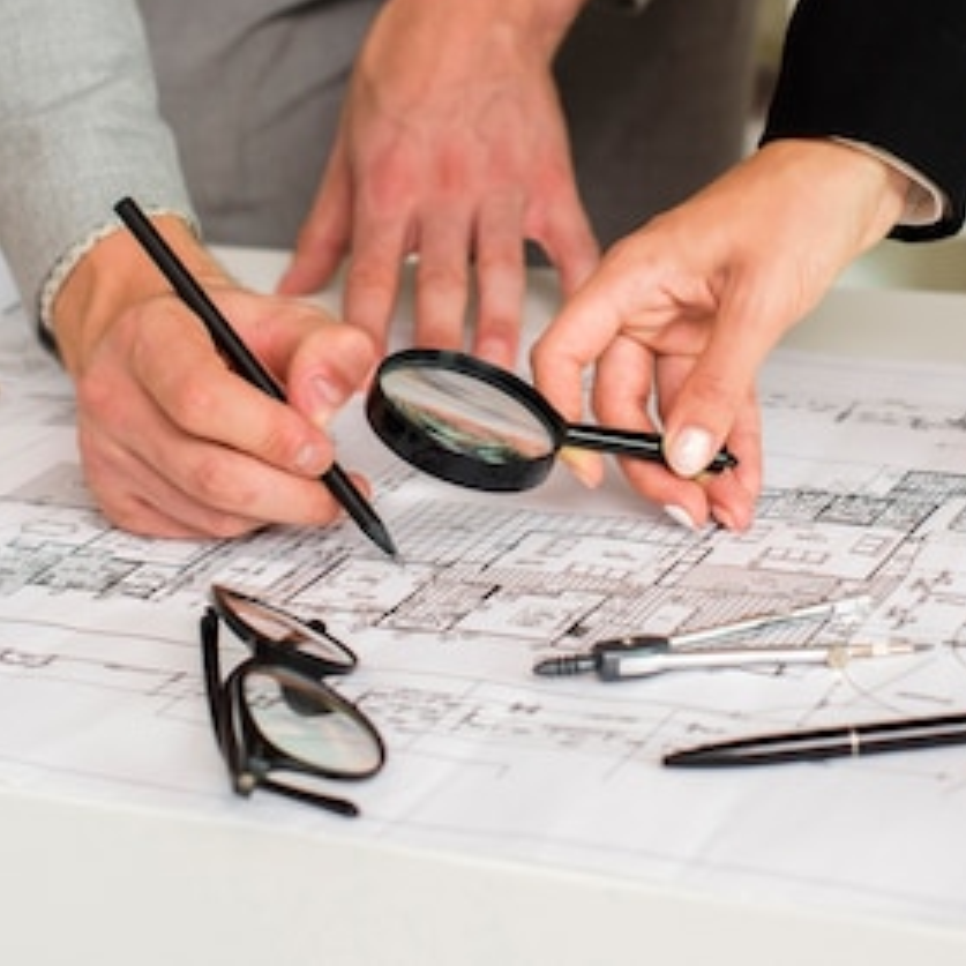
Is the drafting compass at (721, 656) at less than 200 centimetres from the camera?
Yes

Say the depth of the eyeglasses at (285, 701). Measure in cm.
105.6 centimetres

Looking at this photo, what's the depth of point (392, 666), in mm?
1104 millimetres

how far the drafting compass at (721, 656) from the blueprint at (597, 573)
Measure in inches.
3.5 inches

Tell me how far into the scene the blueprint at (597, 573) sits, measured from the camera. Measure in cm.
116.6 centimetres

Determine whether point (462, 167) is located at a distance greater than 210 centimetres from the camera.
No

